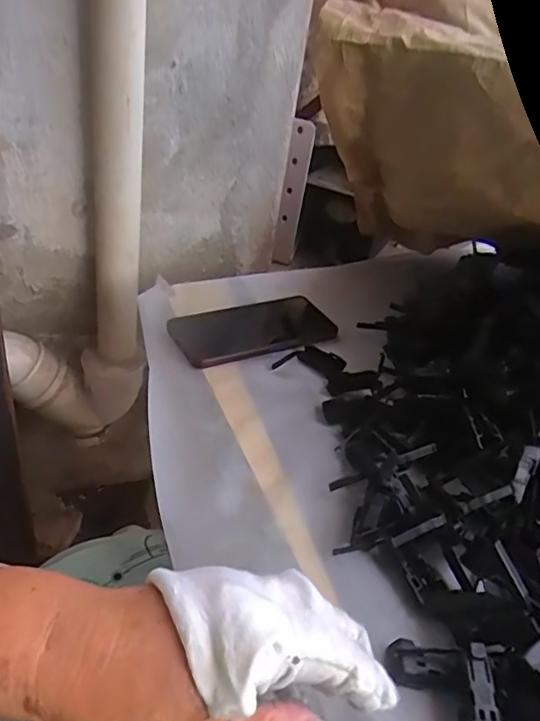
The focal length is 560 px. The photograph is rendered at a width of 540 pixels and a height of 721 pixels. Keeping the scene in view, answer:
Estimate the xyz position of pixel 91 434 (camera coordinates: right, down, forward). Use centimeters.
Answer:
(-24.8, 10.3, 78.3)

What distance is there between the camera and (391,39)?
0.389 metres

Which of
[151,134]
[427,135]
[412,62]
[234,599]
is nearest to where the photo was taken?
[234,599]

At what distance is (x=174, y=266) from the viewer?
73.7cm

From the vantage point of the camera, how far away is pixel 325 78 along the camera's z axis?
432mm

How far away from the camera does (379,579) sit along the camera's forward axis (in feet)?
1.194

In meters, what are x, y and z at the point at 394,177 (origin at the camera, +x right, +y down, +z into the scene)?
(0.122, -0.179, 0.552)

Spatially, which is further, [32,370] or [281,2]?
[32,370]

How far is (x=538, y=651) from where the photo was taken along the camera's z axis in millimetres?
294

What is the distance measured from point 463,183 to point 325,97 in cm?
13.4

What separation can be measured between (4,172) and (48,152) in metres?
0.049

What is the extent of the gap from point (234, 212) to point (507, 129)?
36.8 centimetres

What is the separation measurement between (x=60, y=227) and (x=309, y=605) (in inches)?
21.72

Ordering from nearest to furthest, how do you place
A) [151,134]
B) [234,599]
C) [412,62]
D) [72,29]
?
[234,599]
[412,62]
[72,29]
[151,134]

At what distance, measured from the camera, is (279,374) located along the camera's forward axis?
525mm

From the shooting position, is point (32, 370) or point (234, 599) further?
point (32, 370)

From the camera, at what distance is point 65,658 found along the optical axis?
0.692 feet

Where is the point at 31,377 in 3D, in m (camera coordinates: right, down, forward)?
(-0.292, 0.020, 0.689)

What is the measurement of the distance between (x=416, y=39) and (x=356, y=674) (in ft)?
1.270

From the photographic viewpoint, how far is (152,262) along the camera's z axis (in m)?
0.720

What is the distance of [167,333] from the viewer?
54.5cm

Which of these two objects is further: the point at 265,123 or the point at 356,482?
the point at 265,123

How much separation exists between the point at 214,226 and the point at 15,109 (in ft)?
0.823
